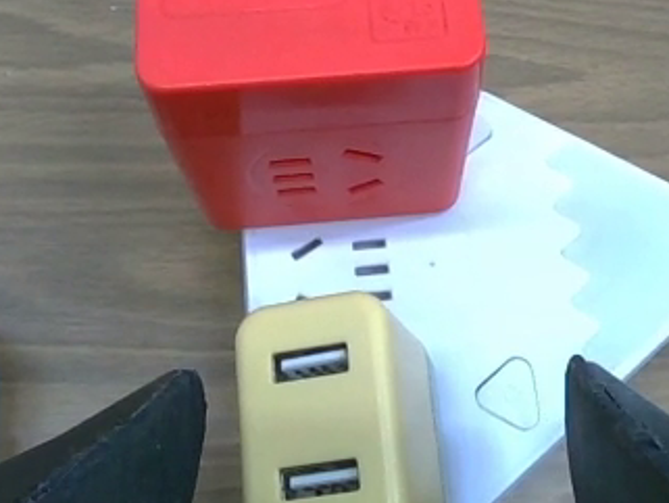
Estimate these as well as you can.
The yellow two-port USB charger plug at x=344, y=433 is the target; the vertical direction the red cube socket at x=307, y=5 needs to travel in the image is down.
If the robot picked up the white power strip at x=595, y=245, it would carry it to the red cube socket at x=307, y=5 by moving it to the left in the frame.
The yellow two-port USB charger plug at x=344, y=433 is placed, relative to the white power strip at x=595, y=245, to the left in this shot.
the on-screen vertical direction for getting the white power strip at x=595, y=245 to the red cube socket at x=307, y=5 is up
